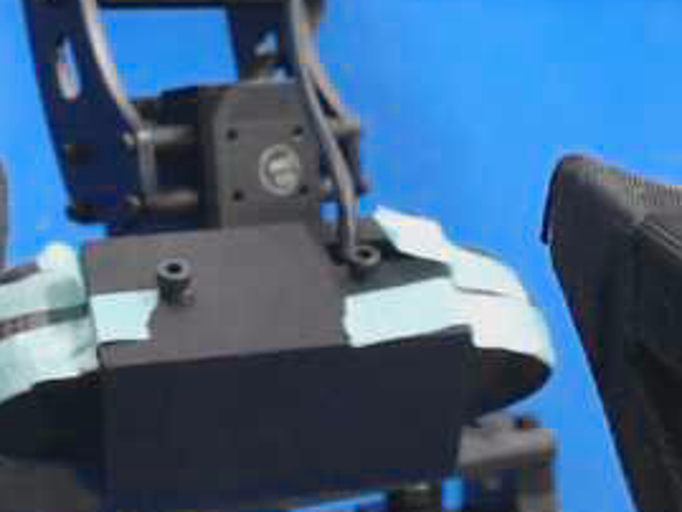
Prompt: What's the depth of the spot at (457, 186) in this frame in centimeters? No need to be exact. Say it as you would aloud.
Response: Fifty-six centimetres.

Prompt: What's the depth of the spot at (680, 292) in this frame in centimeters? No need to be exact. Say it as you would aloud.
Response: Thirteen centimetres.

Prompt: What's the depth of the spot at (67, 396) in this frame in centimeters? No need to be exact. Say it as you would aloud.
Response: Twenty-six centimetres.

Prompt: What's the depth of the spot at (280, 107) in this frame in centimeters? No need to be exact. Say it as you would aloud.
Response: Thirty centimetres.

Prompt: What's the depth of the spot at (422, 79) in this frame in centimeters? No need to be exact. Say it as you would aloud.
Response: Fifty-nine centimetres.

Prompt: What's the depth of the spot at (655, 13) in this frame in centimeters? No need to be exact. Say it as you would aloud.
Response: Sixty-four centimetres.

Prompt: Find the depth of the spot at (373, 429). Measure in centimeters. No need to be exact. Say it as you would aloud.
Response: Twenty-seven centimetres.

Prompt: If I drew a straight line from the spot at (655, 13) to the spot at (67, 396), how long would it be in centimeters? No need to be exact. Say it as you would aloud.
Response: Forty-three centimetres.

